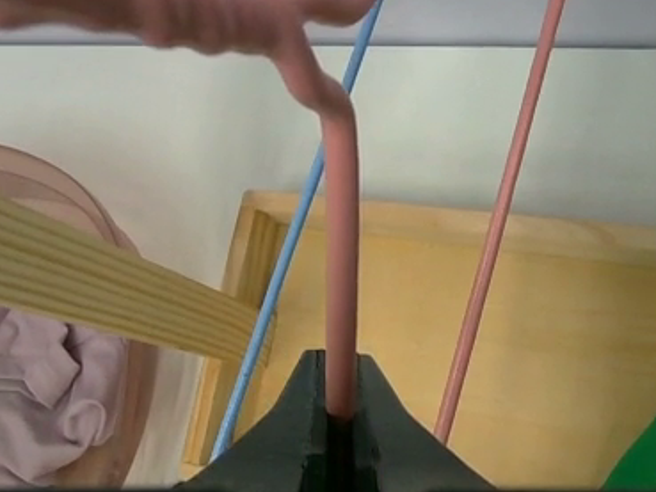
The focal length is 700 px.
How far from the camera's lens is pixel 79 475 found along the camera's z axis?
1.932 ft

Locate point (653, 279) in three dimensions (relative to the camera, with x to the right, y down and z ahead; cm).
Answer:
(23.5, 2.4, 49.4)

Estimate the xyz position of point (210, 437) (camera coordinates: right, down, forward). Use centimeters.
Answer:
(-9.1, 15.0, 54.1)

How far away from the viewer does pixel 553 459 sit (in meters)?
0.485

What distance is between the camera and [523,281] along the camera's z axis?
20.68 inches

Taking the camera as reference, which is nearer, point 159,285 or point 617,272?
point 159,285

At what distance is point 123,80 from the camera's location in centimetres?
72.3

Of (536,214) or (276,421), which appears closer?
(276,421)

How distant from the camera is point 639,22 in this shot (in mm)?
517

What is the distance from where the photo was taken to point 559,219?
1.587 feet

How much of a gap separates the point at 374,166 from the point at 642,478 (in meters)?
0.326

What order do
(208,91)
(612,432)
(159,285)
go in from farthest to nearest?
1. (208,91)
2. (612,432)
3. (159,285)

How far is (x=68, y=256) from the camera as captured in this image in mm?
353

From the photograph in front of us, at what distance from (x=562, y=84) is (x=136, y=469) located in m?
0.485

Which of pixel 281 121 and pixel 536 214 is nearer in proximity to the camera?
pixel 536 214

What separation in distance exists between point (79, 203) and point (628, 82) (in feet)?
1.457

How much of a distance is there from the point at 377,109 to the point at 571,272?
220 mm

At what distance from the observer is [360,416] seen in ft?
0.335

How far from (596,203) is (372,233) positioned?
17.6 cm

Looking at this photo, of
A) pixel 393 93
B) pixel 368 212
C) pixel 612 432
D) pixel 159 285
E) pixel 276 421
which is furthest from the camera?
pixel 393 93

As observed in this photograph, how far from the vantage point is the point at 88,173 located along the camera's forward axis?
707mm

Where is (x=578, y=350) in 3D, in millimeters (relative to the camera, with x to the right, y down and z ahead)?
(183, 77, 499)

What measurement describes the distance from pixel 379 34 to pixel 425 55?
0.147 feet
